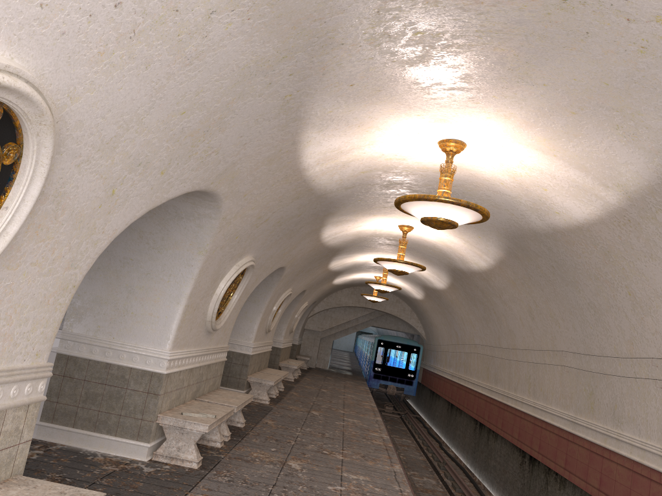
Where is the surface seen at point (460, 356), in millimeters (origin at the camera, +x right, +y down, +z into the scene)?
(3961, 3309, 17521)

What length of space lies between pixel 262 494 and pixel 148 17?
193 inches

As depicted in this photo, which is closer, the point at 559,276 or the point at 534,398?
the point at 559,276

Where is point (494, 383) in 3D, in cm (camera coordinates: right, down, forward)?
(382, 316, 1338)

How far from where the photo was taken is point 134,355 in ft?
21.6

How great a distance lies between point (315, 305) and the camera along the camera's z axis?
80.1ft

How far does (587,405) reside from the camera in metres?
8.27

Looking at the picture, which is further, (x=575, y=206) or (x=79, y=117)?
(x=575, y=206)

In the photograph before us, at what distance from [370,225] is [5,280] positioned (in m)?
8.21

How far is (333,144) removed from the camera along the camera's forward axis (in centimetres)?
595

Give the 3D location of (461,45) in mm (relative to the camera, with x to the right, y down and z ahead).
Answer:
(947, -1466, 4148)

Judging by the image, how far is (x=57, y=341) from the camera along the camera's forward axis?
664 cm

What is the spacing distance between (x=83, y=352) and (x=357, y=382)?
17.5 m

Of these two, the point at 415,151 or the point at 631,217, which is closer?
the point at 631,217

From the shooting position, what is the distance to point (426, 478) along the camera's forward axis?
44.0ft

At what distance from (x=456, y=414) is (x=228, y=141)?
1485 cm

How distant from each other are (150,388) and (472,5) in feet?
17.0

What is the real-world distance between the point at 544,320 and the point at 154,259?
6495 millimetres

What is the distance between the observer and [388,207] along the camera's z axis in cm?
948

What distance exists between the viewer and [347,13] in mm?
3586

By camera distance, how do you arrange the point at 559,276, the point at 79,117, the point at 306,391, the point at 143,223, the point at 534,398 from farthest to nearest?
the point at 306,391 → the point at 534,398 → the point at 559,276 → the point at 143,223 → the point at 79,117

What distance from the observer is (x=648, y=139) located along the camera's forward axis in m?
4.50

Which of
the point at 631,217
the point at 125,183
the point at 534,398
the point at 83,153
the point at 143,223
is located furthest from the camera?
the point at 534,398
